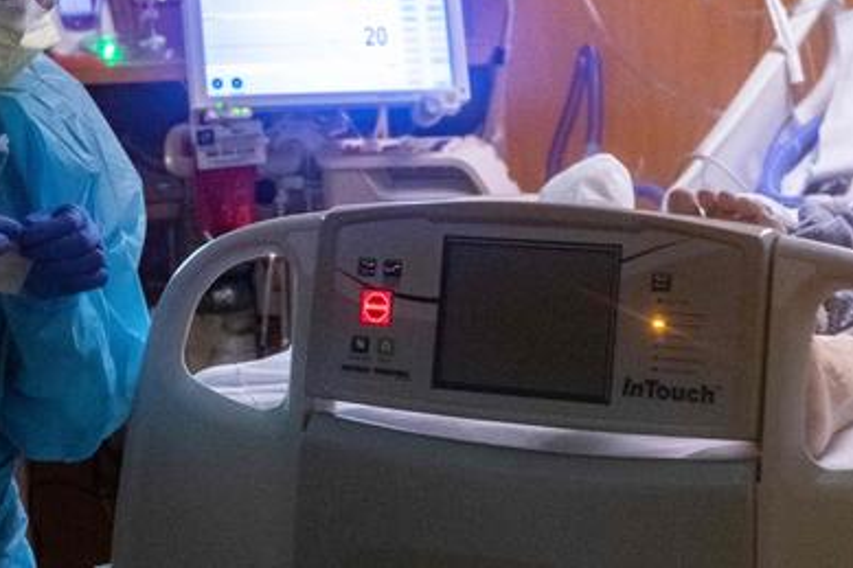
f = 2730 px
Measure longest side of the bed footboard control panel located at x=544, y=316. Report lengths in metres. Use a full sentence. The longest side of the bed footboard control panel located at x=544, y=316 is approximately 0.41 m.
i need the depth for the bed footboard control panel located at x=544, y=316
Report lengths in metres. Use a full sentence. From the viewpoint of this photo, the bed footboard control panel located at x=544, y=316 is 2.50 m away.
